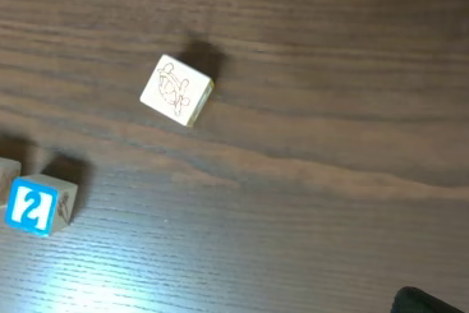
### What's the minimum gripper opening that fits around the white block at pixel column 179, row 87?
3.3 cm

